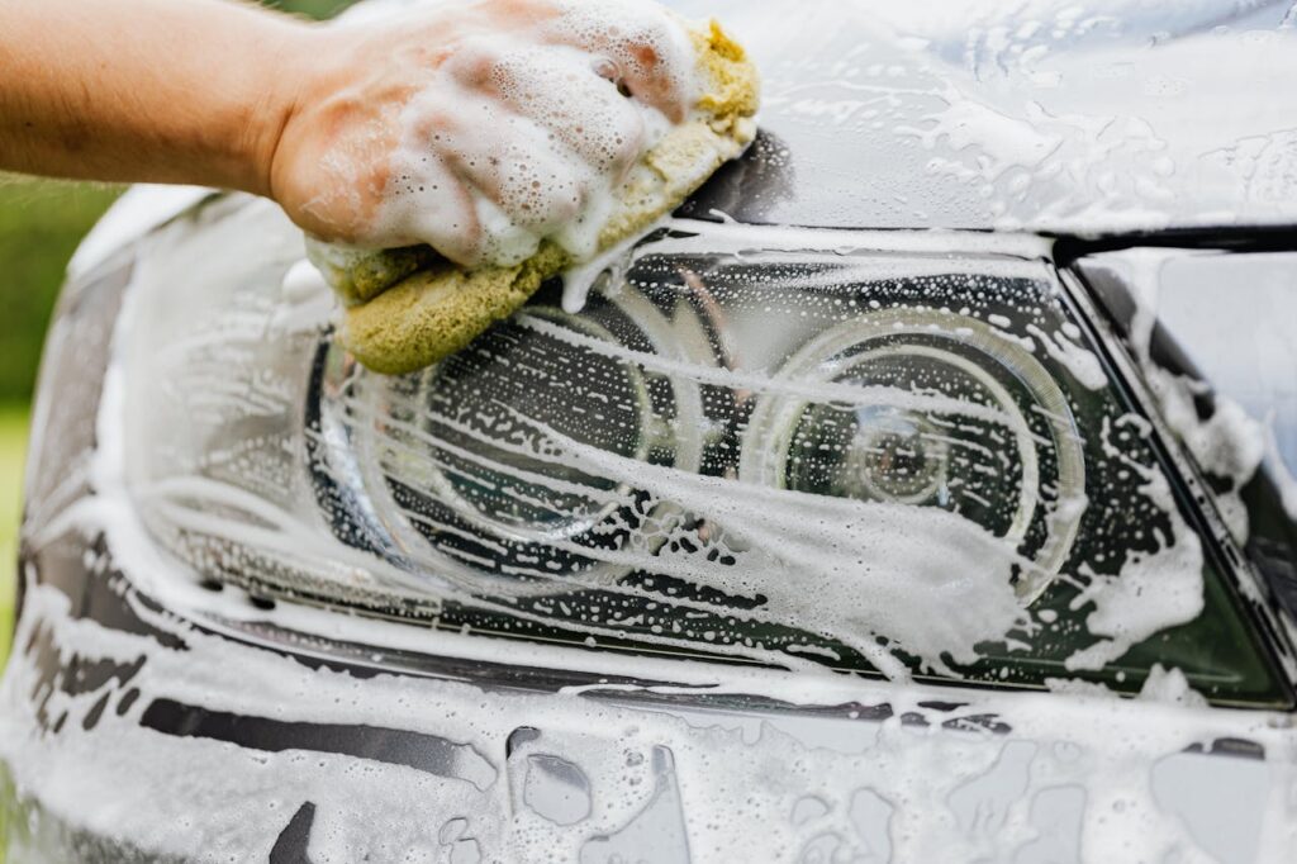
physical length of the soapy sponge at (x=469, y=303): 166 millimeters.
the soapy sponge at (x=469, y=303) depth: 621 millimeters.
